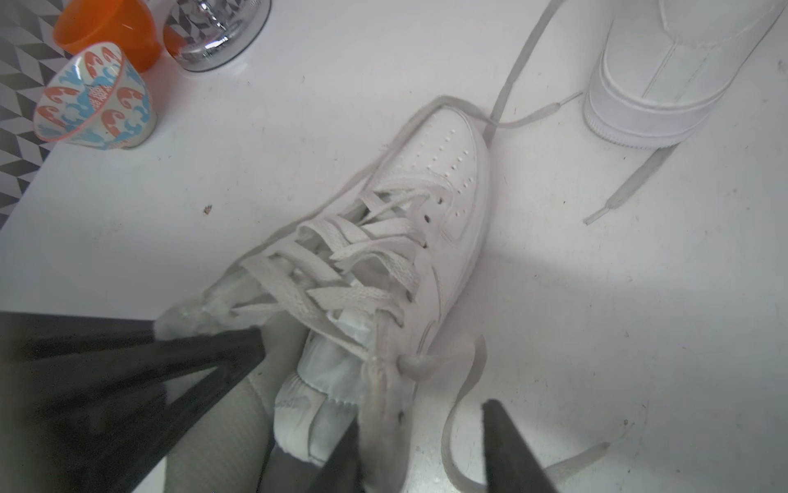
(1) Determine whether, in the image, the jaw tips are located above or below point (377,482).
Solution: above
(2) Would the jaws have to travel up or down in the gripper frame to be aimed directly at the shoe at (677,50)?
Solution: up
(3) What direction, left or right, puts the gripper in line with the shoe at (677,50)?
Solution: right
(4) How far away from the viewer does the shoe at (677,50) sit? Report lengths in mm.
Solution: around 133 mm
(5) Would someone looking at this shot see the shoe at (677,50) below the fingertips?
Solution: no
